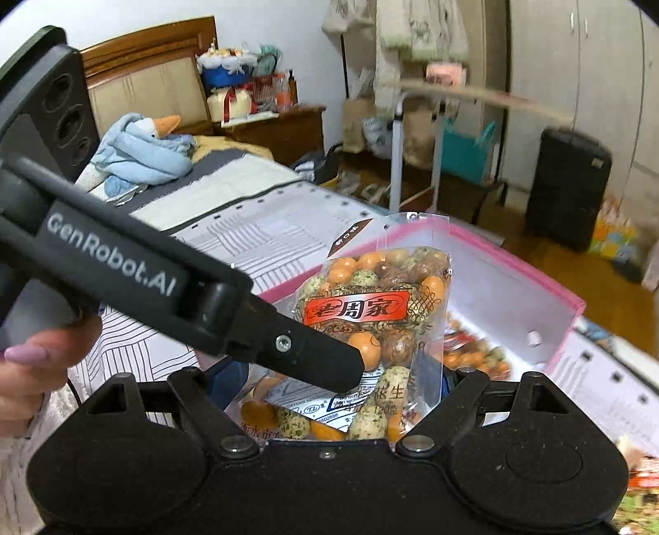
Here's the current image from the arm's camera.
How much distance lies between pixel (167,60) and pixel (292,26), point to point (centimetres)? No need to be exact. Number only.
70

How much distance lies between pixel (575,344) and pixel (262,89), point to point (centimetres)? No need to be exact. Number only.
143

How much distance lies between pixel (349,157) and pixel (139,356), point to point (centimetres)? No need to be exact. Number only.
173

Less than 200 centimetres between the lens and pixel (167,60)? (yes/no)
yes

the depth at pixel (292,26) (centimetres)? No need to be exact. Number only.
118

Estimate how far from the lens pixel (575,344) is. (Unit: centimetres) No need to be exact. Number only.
29

